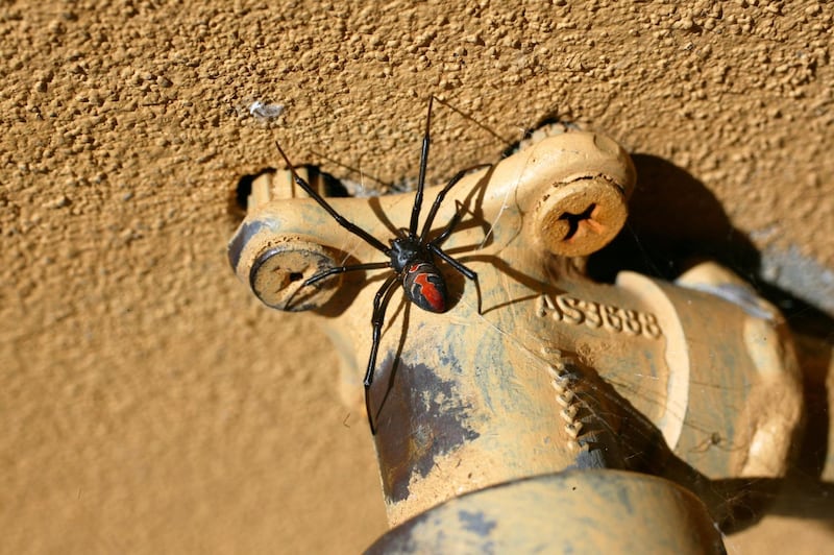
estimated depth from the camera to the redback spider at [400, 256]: 7 inches
